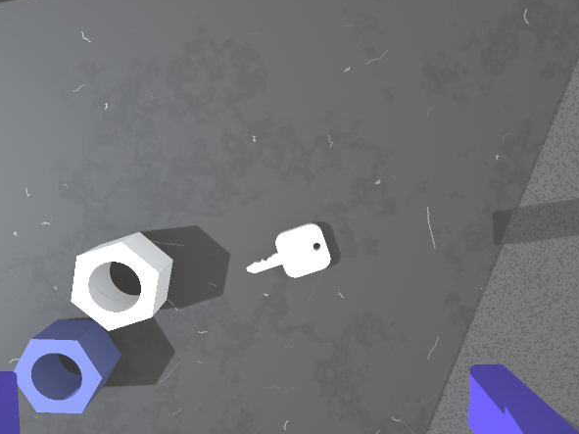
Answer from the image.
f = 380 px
**Question:** to point at the key at pixel (297,252) how must the gripper move in left right and up down
**Answer:** right 1.5cm, then up 1.4cm

**Question:** Give the straight-line distance between the nut at pixel (105,293) and the tool tip.
**Answer:** approx. 12.8cm

**Question:** How should the TCP move, along its own three axes, to reach the point at (85,10)?
**Answer:** left 8.5cm, then up 13.0cm, then forward 10.0cm

**Question:** How far must I push the gripper forward so the fingertips line up with the point at (97,117)?
**Answer:** approx. 10.3cm

**Question:** Suppose you drive the end effector forward by 6cm. Would you still come up short of the nut at pixel (54,377)?
**Answer:** yes

**Question:** gripper has to go right for the nut at pixel (54,377)?
**Answer:** no

**Question:** Determine if the end effector, advanced 20cm along its pointing direction, would still be short of the key at pixel (297,252).
**Answer:** no

